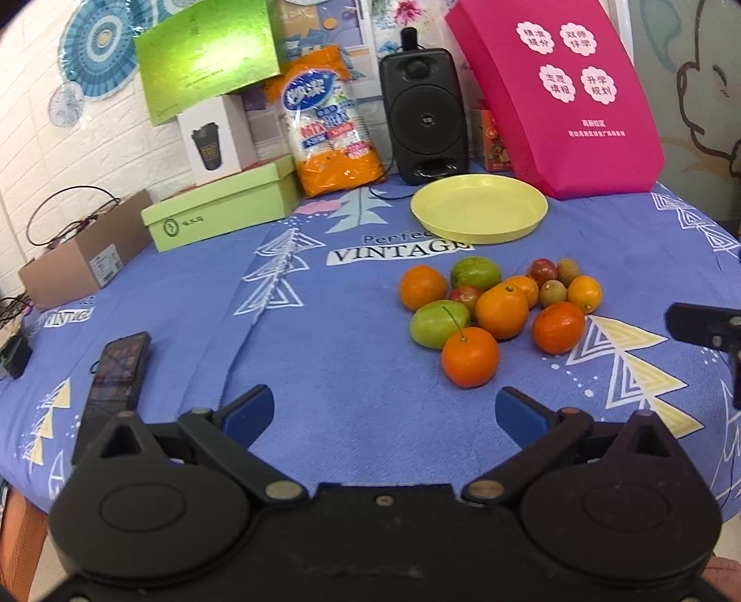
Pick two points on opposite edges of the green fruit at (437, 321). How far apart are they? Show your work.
Actual size ≈ 4.6 cm
Opposite edges: (416, 341), (459, 302)
Size in pixels = √((459 - 416)² + (341 - 302)²) = 58 px
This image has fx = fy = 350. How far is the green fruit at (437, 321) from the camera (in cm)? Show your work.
Depth = focal length × actual size / size in pixels = 350 × 4.6 / 58 = 27.8 cm
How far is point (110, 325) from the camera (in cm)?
39.2
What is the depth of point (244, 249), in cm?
48.2
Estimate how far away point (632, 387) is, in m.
0.191
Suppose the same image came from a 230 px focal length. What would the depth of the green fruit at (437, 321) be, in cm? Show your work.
Depth = focal length × actual size / size in pixels = 230 × 4.6 / 58 = 18.2 cm
